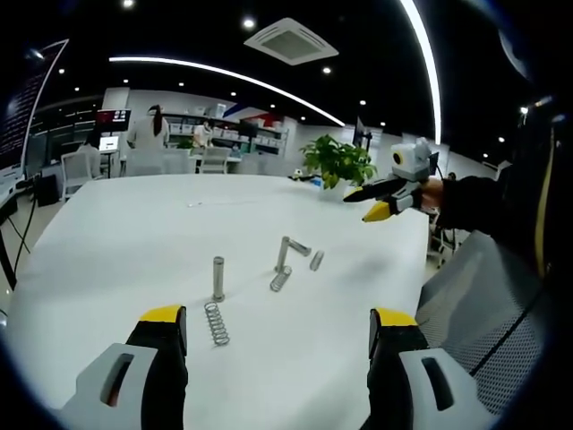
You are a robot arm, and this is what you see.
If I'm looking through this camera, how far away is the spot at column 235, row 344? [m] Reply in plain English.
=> Measured from the camera, the spot at column 235, row 344 is 0.16 m away.
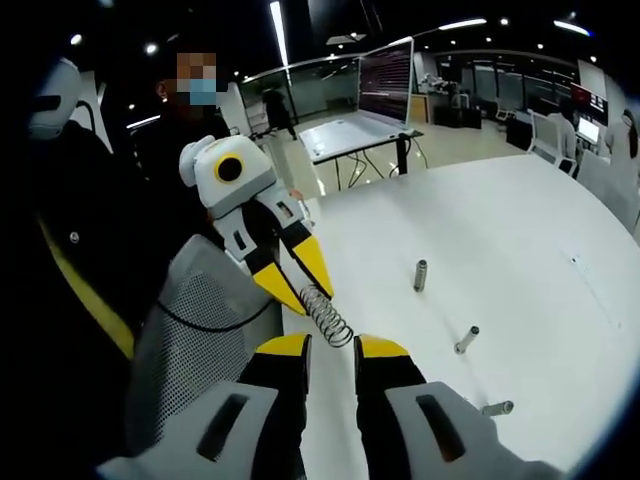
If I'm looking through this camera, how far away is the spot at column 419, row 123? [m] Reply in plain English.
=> Measured from the camera, the spot at column 419, row 123 is 4.28 m away.
